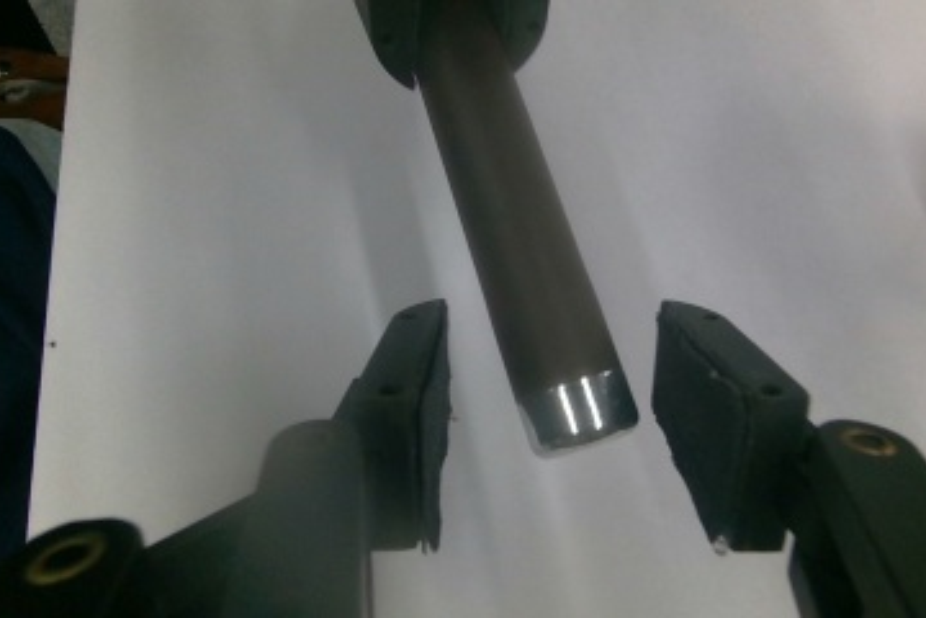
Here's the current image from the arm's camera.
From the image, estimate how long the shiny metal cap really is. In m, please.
0.018 m

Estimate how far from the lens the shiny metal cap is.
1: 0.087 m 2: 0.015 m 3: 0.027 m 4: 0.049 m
1

